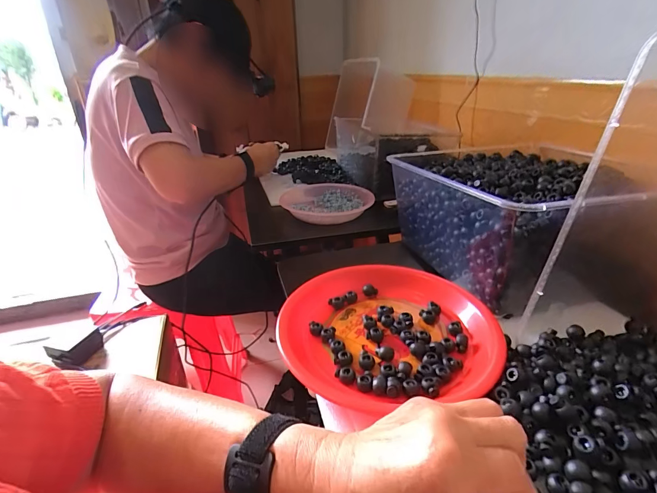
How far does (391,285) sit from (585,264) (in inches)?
8.77

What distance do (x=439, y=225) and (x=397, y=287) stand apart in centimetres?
10.5

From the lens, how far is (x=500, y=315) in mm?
415

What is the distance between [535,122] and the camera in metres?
0.687

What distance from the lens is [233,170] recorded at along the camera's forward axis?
2.448ft

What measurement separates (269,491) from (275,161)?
33.70 inches

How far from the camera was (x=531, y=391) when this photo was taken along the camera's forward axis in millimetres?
298

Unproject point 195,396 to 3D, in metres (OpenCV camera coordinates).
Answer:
(-0.115, 0.129, 0.304)

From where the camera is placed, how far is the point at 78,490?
0.252m

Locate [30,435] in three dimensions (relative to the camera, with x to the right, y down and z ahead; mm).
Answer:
(-180, 114, 214)

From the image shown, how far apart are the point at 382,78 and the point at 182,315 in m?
0.855

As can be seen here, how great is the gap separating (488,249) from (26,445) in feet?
1.376

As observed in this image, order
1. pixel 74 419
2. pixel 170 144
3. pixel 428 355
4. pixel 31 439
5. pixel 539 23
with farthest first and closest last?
1. pixel 539 23
2. pixel 170 144
3. pixel 428 355
4. pixel 74 419
5. pixel 31 439

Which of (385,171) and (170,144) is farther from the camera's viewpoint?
(385,171)

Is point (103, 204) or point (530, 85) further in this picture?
point (103, 204)

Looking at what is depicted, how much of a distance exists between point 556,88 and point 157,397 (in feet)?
2.449

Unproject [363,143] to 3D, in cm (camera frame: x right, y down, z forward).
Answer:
(11.8, -34.8, 118.9)

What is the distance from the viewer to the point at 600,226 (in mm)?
368

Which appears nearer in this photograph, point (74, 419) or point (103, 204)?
point (74, 419)

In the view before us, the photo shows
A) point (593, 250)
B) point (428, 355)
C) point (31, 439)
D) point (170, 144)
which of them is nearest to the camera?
point (31, 439)

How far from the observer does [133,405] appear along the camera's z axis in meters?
0.287

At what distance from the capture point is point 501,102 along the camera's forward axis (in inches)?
29.32

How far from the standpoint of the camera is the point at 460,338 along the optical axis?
373mm
